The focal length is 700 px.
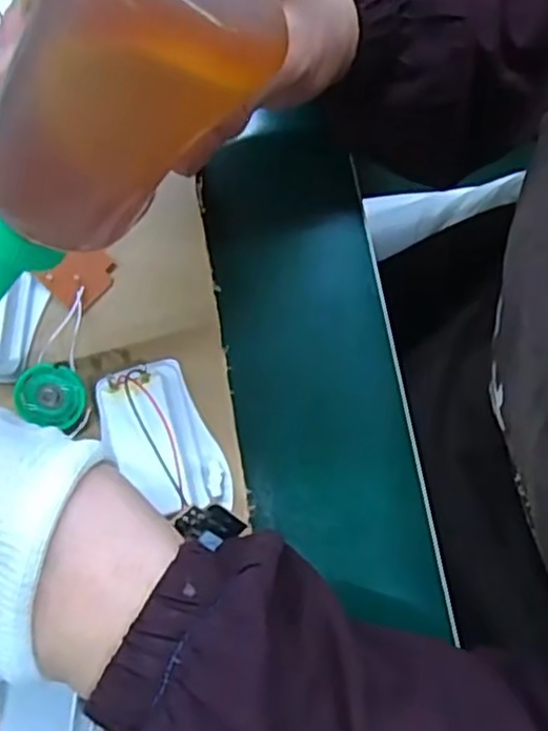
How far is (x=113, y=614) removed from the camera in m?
0.212

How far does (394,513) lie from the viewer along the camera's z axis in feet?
1.004

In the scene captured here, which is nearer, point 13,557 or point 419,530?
point 13,557

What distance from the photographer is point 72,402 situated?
29.7 cm

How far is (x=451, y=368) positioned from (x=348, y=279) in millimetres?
139

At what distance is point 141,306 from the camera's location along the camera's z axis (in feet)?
1.010

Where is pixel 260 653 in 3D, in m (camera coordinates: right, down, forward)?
(-0.004, 0.078, 0.201)

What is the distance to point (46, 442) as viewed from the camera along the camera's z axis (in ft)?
0.766

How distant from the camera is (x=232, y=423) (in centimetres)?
29.8

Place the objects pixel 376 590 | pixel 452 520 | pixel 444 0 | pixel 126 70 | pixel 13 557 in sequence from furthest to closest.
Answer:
1. pixel 452 520
2. pixel 376 590
3. pixel 444 0
4. pixel 13 557
5. pixel 126 70

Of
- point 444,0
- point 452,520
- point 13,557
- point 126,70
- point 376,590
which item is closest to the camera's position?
point 126,70

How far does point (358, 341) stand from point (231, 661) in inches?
5.98

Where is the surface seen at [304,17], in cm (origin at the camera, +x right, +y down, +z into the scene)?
(1.0, -11.3, 22.0)

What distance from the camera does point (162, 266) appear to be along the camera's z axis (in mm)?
309

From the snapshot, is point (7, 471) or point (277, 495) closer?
point (7, 471)

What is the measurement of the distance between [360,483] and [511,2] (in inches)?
8.33

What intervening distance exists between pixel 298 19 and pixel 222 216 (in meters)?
0.107

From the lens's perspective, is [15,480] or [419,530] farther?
[419,530]

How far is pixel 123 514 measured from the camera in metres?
0.224

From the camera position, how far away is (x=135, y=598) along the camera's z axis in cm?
21.3

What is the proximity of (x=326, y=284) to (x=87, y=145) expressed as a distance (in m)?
0.154

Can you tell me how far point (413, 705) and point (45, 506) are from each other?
5.07 inches

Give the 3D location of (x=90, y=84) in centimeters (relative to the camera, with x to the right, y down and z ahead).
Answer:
(-4.5, -6.9, 16.8)
